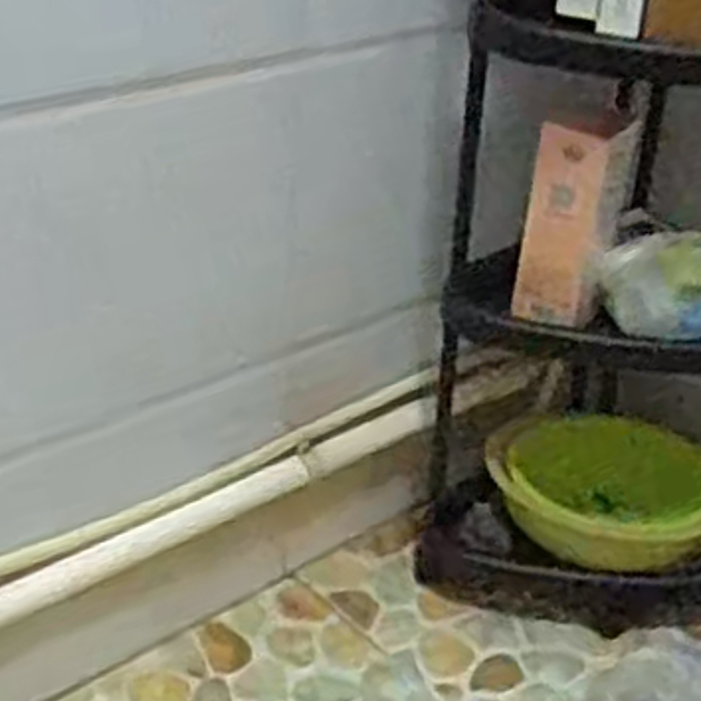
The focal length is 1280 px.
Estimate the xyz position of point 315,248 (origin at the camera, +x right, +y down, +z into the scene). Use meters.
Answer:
(-0.033, -0.099, 1.234)

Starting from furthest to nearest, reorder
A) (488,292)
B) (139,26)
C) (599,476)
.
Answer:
(599,476) > (488,292) > (139,26)

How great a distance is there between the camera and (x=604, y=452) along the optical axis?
4.301ft

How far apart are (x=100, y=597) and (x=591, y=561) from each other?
0.49 meters

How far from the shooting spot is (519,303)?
1189 mm

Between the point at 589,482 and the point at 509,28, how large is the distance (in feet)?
1.68

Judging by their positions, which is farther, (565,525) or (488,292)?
(565,525)

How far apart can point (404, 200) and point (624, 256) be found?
21.9 centimetres

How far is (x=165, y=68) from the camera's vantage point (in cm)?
107.1

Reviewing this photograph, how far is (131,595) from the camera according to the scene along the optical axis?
1.30 m

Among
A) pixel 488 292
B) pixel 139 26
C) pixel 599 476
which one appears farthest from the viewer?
pixel 599 476

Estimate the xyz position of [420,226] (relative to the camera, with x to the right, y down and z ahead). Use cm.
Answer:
(6.9, -12.1, 124.7)

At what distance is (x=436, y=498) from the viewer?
52.66 inches

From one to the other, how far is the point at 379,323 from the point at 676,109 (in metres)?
0.36

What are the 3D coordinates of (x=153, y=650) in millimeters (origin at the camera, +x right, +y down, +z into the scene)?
(-192, 293, 1307)

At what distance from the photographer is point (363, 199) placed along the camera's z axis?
122.0 cm

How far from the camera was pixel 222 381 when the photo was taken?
126.2cm

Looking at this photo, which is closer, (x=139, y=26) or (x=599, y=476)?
(x=139, y=26)

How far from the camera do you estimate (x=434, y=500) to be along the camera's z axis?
4.388ft

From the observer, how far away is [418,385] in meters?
1.30

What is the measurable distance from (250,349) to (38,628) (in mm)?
332

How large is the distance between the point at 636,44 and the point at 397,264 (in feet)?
1.22

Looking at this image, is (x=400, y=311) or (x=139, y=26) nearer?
(x=139, y=26)
